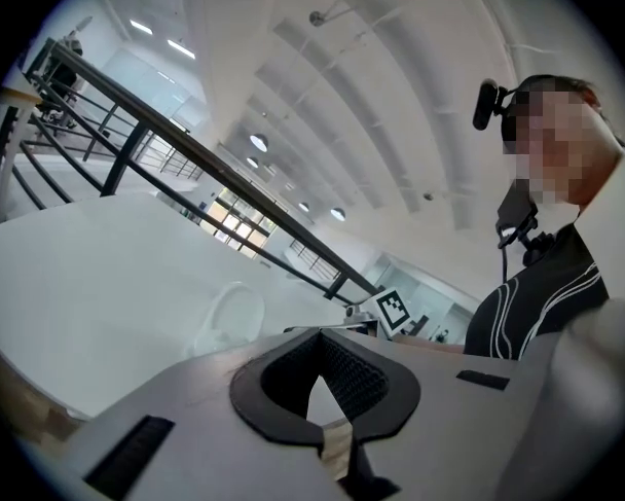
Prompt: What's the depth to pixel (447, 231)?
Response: About 3.61 m.

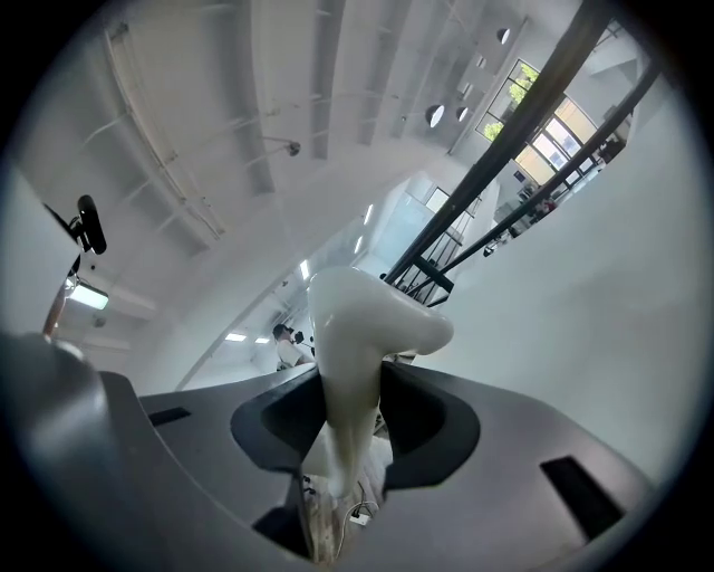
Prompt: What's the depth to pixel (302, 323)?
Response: About 6.33 m.

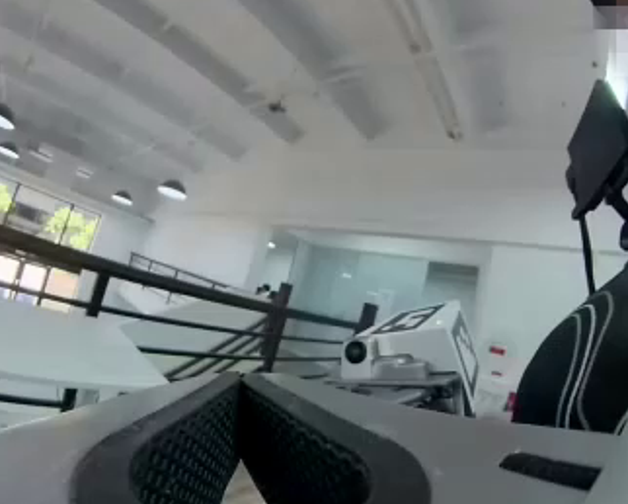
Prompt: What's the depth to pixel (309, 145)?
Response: About 5.17 m.

